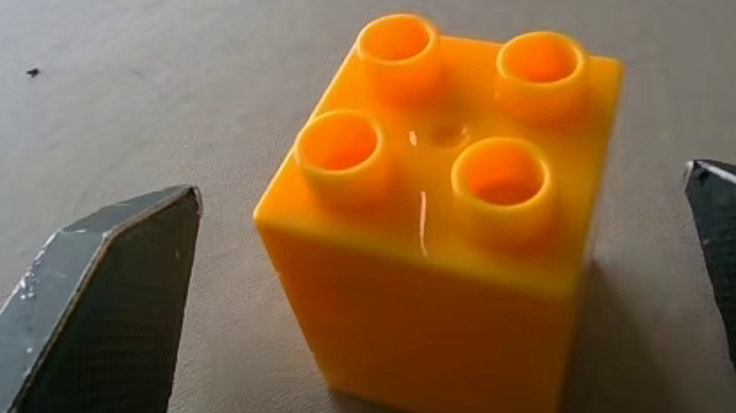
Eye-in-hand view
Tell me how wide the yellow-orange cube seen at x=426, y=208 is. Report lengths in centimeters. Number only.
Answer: 4
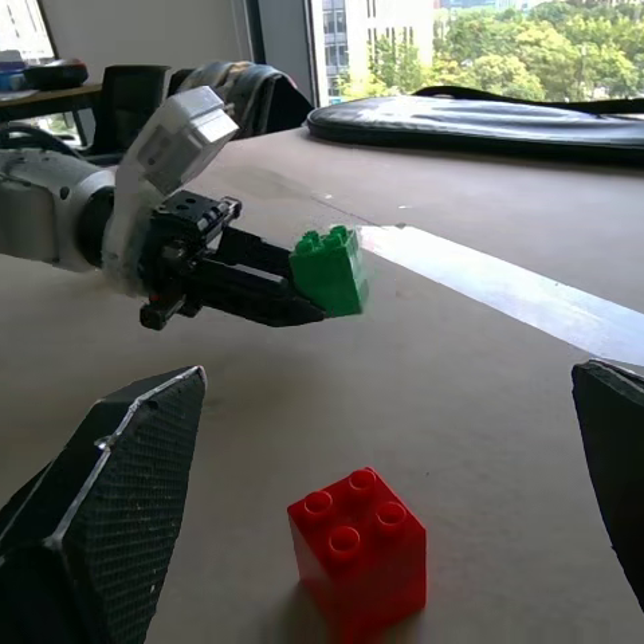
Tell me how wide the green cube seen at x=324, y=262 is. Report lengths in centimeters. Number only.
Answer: 3
